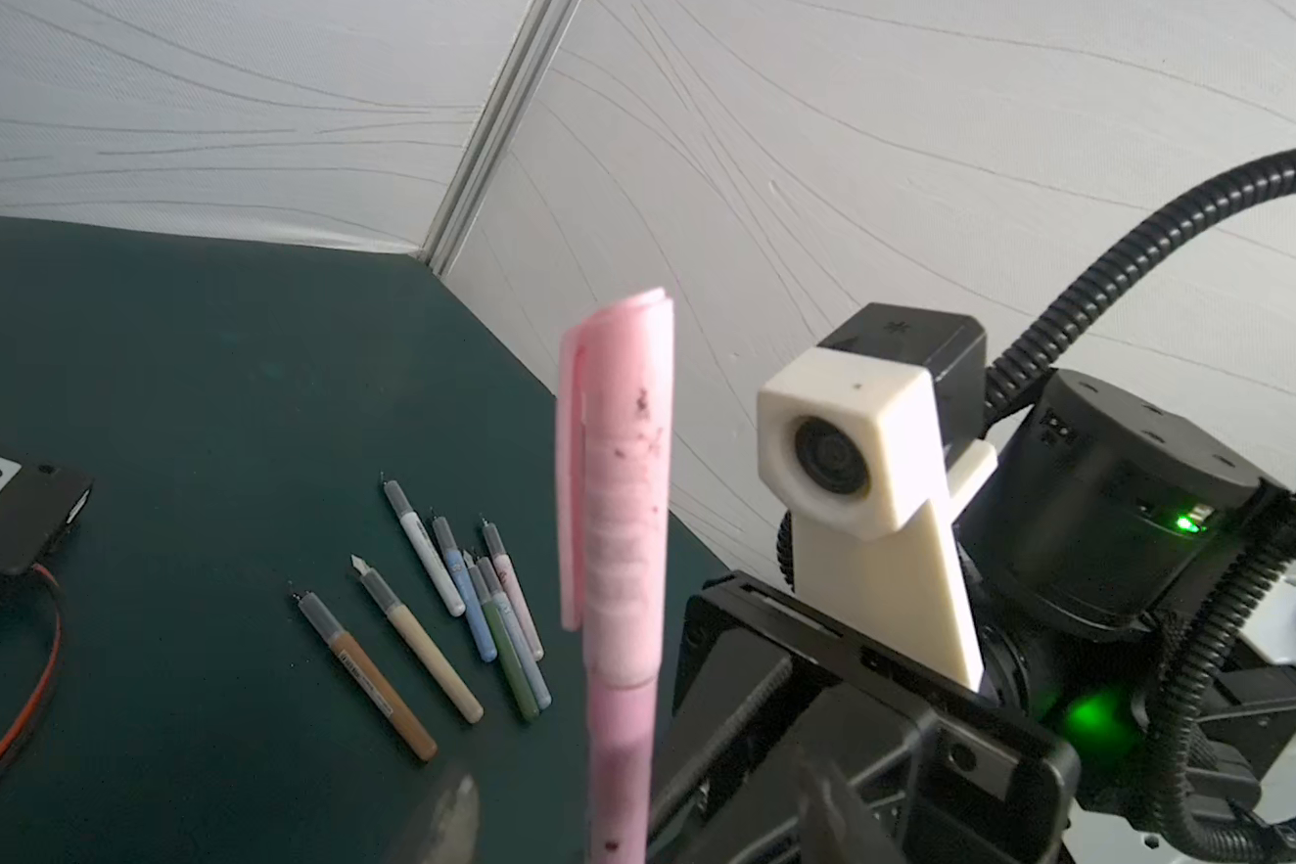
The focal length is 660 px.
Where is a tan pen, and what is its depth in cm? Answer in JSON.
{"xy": [347, 652], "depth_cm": 36.3}
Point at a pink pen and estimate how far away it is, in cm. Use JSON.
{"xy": [615, 354], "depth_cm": 8.8}
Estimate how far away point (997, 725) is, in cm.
15.0
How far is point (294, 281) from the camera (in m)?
0.620
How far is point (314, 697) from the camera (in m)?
0.345
